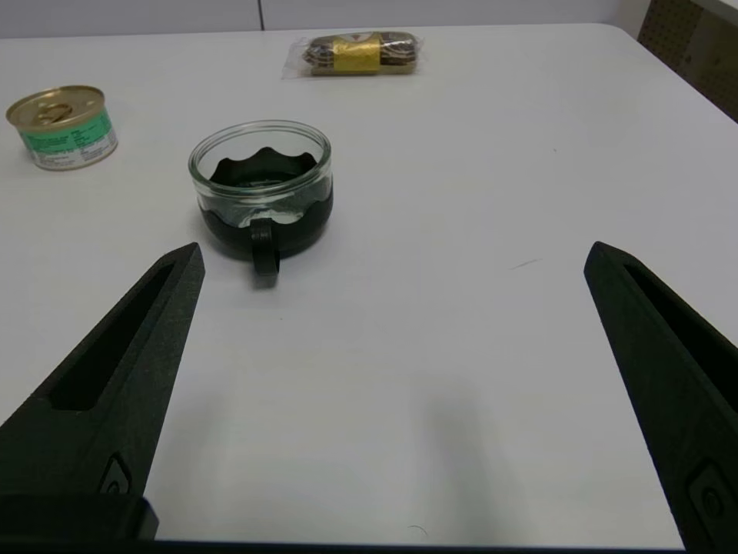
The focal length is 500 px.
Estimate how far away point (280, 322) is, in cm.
27.7
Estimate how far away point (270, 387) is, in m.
0.246
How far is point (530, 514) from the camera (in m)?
0.201
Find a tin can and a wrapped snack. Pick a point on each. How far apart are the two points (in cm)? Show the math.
Tin can: pixel (61, 127), depth ≈ 37.3 cm
Wrapped snack: pixel (358, 52), depth ≈ 51.0 cm
Gap across the image ≈ 25.5 cm
Depth gap = 51.0 - 37.3 = 13.7 cm
Distance = √(gap across the image² + depth gap²) = √(25.5² + 13.7²) = 28.9 cm
